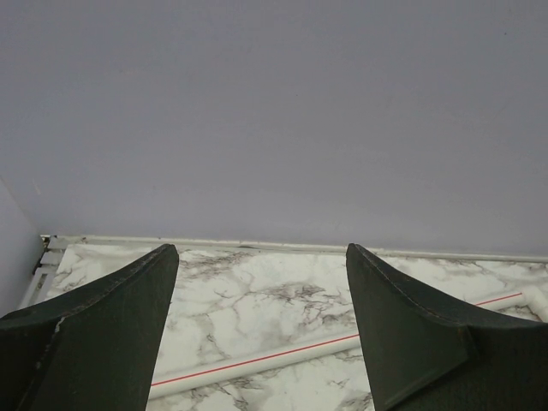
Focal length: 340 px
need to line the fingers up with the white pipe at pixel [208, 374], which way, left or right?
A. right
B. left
B.
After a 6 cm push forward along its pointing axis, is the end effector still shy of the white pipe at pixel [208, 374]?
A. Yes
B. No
B.
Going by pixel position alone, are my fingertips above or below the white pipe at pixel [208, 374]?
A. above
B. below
A.
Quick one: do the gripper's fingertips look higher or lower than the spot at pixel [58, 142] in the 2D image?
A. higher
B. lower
B.
